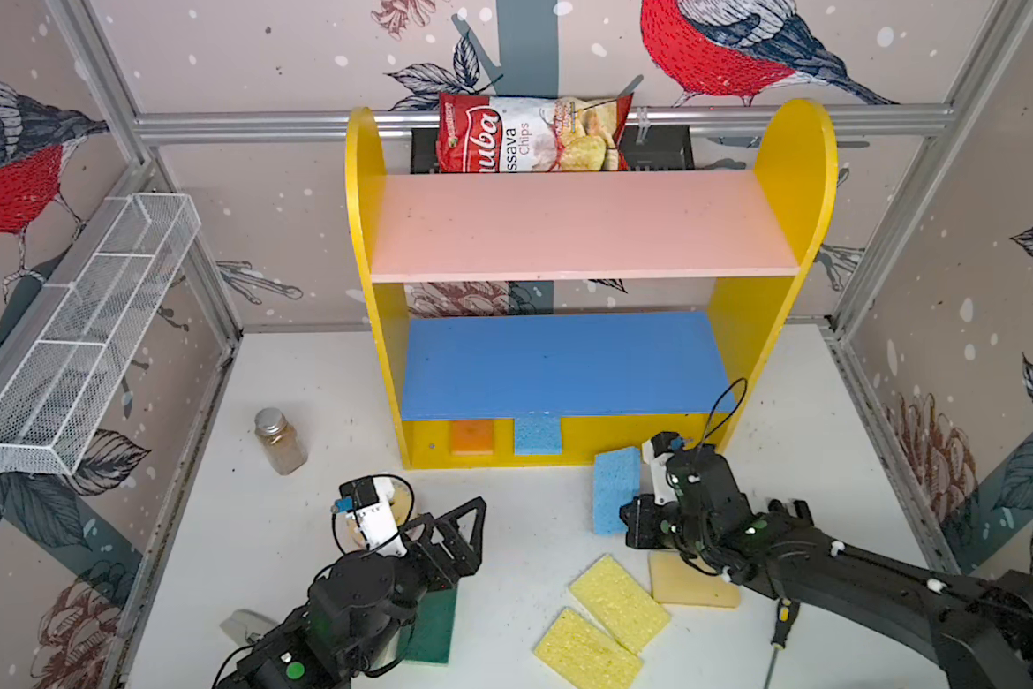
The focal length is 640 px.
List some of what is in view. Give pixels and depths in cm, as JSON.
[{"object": "orange rectangular sponge", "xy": [471, 438], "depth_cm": 104.5}, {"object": "black yellow screwdriver", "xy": [786, 614], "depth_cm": 85.8}, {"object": "yellow sponge", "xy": [610, 592], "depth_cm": 88.8}, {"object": "yellow sponge", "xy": [595, 663], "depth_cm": 82.7}, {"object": "glass spice jar silver lid", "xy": [285, 448], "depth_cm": 98.3}]
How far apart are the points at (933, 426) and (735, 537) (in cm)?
55.7
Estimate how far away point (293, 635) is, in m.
0.605
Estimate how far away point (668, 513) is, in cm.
78.2
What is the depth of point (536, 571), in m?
0.923
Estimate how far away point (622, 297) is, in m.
1.237
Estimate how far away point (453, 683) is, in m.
0.837
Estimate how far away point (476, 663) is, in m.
0.837
